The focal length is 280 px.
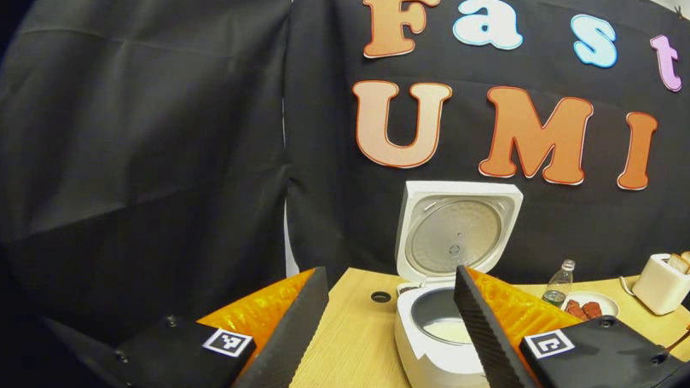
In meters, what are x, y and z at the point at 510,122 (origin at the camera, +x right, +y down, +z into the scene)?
(0.494, -0.236, 0.682)

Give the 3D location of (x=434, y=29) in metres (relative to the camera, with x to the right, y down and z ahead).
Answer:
(0.278, -0.613, 0.709)

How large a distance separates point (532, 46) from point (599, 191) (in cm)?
59.7

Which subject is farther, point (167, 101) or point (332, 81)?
point (332, 81)

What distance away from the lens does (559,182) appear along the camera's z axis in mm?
660

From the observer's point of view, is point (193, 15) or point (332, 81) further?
point (332, 81)

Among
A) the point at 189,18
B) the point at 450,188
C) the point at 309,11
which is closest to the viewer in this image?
the point at 450,188

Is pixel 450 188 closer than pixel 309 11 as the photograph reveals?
Yes

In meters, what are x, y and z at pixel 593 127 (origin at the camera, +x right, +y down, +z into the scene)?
(0.775, -0.212, 0.569)

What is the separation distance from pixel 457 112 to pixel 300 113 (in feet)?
1.841

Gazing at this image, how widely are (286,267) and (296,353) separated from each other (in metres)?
1.086

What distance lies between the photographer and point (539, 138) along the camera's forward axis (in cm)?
65.6

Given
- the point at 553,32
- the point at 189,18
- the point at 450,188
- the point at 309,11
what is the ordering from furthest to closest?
the point at 309,11
the point at 553,32
the point at 189,18
the point at 450,188

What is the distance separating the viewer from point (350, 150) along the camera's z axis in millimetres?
965

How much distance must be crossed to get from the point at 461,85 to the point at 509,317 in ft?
2.702

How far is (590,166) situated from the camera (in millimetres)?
602

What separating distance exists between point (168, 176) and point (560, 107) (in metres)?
1.129

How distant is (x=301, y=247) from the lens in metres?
1.107

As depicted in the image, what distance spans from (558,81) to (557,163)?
304 millimetres

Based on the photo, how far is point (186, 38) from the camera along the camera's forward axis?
20.29 inches

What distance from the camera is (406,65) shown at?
0.776 meters

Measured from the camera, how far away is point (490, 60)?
66.4cm

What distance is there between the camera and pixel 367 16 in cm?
78.5
